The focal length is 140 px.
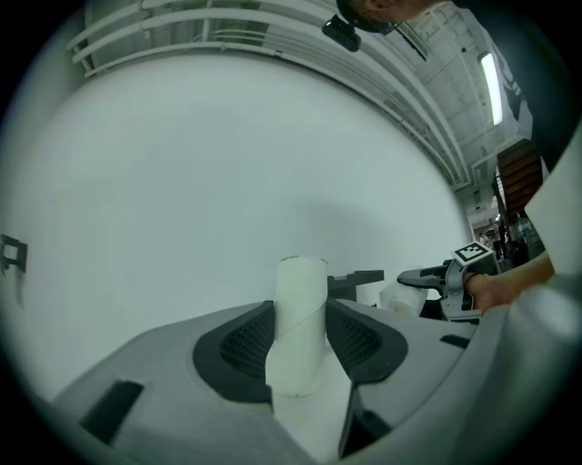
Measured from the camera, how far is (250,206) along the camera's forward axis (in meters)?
0.282

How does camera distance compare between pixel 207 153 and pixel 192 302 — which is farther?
pixel 207 153

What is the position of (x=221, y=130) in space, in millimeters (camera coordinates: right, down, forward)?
(-202, -287, 307)

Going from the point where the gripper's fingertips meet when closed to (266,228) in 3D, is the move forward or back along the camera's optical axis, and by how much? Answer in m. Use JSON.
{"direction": "forward", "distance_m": 0.172}

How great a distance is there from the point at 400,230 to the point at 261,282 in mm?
526

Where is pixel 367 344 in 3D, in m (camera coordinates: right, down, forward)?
(0.044, 0.066, 0.061)

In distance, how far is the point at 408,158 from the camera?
795 millimetres

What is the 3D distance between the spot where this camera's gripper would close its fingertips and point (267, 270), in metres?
0.163

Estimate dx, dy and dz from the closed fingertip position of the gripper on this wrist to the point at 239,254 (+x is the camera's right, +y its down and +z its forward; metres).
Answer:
(-0.110, -0.010, 0.140)

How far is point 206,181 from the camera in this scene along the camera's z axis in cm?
26.2

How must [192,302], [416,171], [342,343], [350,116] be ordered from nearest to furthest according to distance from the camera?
[342,343] < [192,302] < [350,116] < [416,171]

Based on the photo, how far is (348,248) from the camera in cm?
34.1

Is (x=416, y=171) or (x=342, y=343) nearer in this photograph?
(x=342, y=343)

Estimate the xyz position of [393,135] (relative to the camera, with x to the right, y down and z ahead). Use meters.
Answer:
(0.815, -0.788, 0.833)

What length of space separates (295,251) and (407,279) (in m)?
0.232

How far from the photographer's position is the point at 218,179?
0.272m

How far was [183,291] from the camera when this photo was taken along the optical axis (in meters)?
0.197

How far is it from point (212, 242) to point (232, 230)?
4.5cm

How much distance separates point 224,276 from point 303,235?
18.3 centimetres

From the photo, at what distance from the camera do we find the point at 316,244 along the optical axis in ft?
1.021

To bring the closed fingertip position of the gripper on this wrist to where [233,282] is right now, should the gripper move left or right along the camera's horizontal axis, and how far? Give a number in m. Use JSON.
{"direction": "left", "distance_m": 0.119}

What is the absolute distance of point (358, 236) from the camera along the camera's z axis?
1.194 feet

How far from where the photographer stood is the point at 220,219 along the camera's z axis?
0.832 ft

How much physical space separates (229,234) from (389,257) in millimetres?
465

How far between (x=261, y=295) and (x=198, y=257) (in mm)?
138

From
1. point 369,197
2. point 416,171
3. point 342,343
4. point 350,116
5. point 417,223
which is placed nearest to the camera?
point 342,343

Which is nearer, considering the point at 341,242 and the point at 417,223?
the point at 341,242
